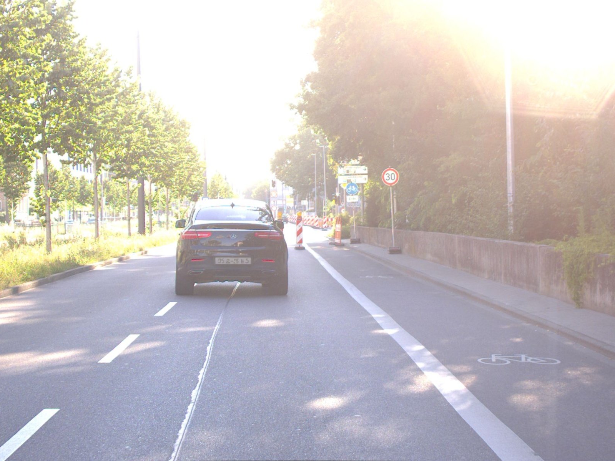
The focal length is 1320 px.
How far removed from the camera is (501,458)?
26.5 ft

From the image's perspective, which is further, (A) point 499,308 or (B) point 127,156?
(B) point 127,156

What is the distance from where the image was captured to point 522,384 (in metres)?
11.5

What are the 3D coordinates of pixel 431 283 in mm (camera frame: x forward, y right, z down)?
(28099, 2637, 1123)

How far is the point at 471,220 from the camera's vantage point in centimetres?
3202

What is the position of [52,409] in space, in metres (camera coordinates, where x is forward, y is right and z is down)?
(9.95, -1.93, 1.35)

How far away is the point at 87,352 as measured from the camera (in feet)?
45.9

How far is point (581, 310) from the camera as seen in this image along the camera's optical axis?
1850cm

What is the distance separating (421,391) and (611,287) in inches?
284

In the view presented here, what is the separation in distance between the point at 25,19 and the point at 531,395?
59.0 ft

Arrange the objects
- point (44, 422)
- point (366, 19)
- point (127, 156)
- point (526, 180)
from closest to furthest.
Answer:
1. point (44, 422)
2. point (526, 180)
3. point (366, 19)
4. point (127, 156)

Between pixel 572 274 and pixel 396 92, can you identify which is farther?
pixel 396 92

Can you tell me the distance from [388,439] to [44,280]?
18.1 m

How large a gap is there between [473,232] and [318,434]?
23.7 m

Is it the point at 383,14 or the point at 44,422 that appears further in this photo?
the point at 383,14

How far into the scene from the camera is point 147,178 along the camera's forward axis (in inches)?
2213

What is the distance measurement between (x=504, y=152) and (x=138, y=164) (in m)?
27.1

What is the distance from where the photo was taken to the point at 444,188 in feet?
149

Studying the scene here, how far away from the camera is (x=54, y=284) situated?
26.5 meters

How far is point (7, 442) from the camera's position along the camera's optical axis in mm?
8670

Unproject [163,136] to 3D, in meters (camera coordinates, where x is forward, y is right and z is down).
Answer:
(56.12, -6.13, -3.97)

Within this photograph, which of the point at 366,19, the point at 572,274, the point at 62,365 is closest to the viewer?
the point at 62,365

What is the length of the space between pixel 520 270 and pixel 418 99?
786 inches
